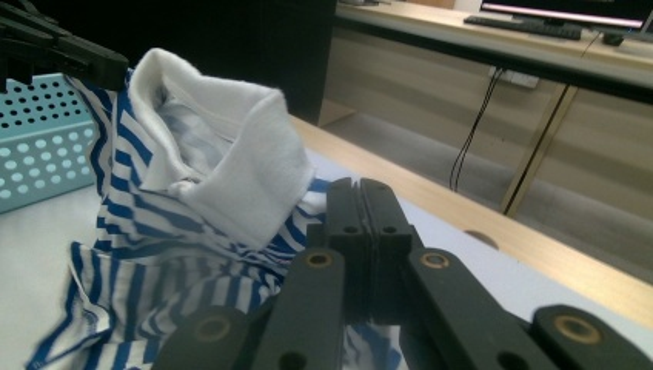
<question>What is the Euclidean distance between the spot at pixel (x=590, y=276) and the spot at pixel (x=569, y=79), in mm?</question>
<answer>670 millimetres</answer>
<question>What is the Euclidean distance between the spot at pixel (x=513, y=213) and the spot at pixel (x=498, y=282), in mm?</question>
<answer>1292 millimetres</answer>
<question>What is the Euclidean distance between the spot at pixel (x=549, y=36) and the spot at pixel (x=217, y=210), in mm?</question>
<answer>1513 millimetres</answer>
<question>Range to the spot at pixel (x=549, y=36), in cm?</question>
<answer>122.8 centimetres</answer>
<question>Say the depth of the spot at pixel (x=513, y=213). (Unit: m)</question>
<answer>1.455 metres</answer>
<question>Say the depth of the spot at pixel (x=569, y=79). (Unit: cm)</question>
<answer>84.2 centimetres</answer>
